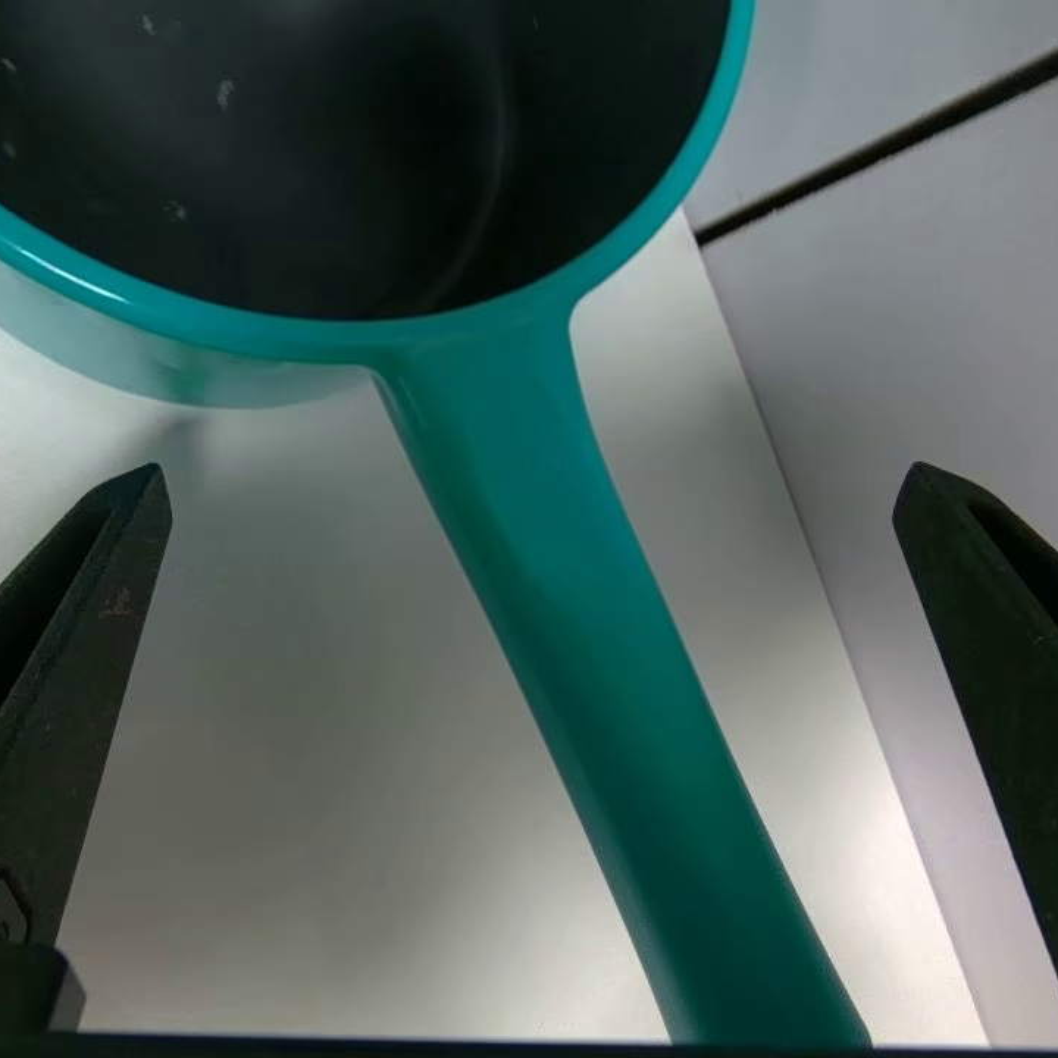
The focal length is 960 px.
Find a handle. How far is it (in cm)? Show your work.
Pixel: (488, 409)
Endpoints: (544, 735), (694, 672)
Apparent size = √((694 − 544)² + (735 − 672)²) = 163 px
True size ≈ 1.8 cm
Distance = focal length × true size / apparent size = 960 × 1.8 / 163 = 10.6 cm
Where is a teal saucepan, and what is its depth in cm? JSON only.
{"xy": [259, 188], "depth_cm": 16.1}
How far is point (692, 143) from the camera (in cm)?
11.8
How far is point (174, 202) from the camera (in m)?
0.16
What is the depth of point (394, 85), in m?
0.17
